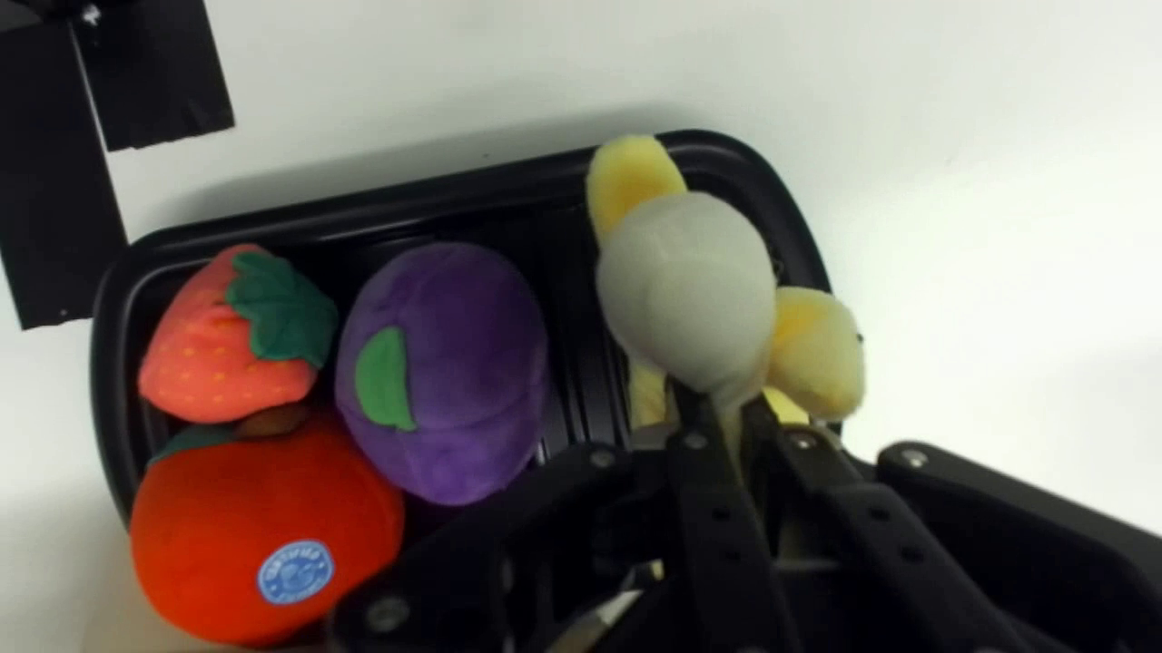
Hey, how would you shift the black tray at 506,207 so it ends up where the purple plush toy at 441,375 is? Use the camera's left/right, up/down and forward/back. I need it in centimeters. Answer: Left: 1.3cm / down: 5.3cm / back: 3.9cm.
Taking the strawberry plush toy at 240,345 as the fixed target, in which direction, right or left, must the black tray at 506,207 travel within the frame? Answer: Left.
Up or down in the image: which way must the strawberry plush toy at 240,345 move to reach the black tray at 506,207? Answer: Up.
